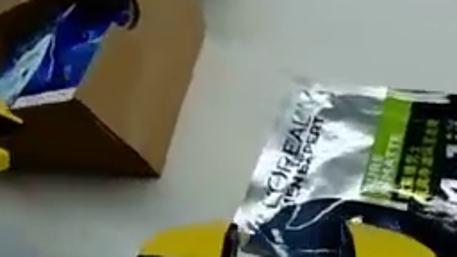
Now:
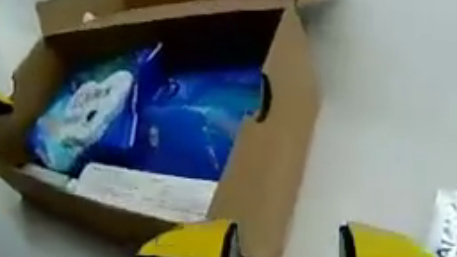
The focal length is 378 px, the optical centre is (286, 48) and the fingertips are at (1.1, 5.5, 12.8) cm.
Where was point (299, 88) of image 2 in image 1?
[173, 14]
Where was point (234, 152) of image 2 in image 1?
[100, 52]
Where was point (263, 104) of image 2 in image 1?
[132, 18]
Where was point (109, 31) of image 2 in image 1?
[35, 3]
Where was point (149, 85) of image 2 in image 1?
[65, 36]
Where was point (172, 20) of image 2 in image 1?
out of view
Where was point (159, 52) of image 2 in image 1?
[73, 10]
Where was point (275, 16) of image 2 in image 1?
out of view
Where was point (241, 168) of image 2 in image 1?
[107, 63]
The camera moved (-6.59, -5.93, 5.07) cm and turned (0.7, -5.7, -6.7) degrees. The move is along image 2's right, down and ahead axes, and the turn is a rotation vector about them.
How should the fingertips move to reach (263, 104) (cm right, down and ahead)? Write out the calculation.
In image 1: (132, 18)
Lens distortion: significant, but it mostly cancels in the depth
With the camera's turn undone = (132, 18) rotated by (-0.7, 5.7, 6.7) degrees = (178, 9)
Disparity in y = 9 - 104 = -95 px
Pixels from centre = 9 - 48 = -39 px
Depth = (focal length * move down - pixels from centre * move ahead) / disparity = (378 * (-5.93) - (-39) * 5.07) / (-95) = (-2241.54 - (-197.73)) / (-95) = -2043.81 / (-95) = 21.5 cm
Right of the camera = (x - centre x) * depth / focal length = (263 - 286) * 21.5 / 378 = -1.3 cm
Down from the camera = (y - centre y) * depth / focal length = (104 - 48) * 21.5 / 378 = 3.2 cm
From the fingertips = (right, down, depth) - fingertips = (-1.3, 3.2, 21.5) - (1.1, 5.5, 12.8) = (-2.4, -2.3, 8.7) cm
Is that point where the fingertips would close? no
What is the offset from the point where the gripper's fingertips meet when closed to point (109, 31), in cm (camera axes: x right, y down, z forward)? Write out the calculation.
In image 1: (35, 3)
Lens distortion: too large to triangulate
Estimated depth ≈ 31.6 cm
Right of the camera ≈ -16.0 cm
Down from the camera ≈ -1.6 cm
From the fingertips = (right, down, depth) - fingertips = (-16.0, -1.6, 31.6) - (1.1, 5.5, 12.8) = (-17.1, -7.1, 18.8) cm
Is that point where the fingertips would close? no
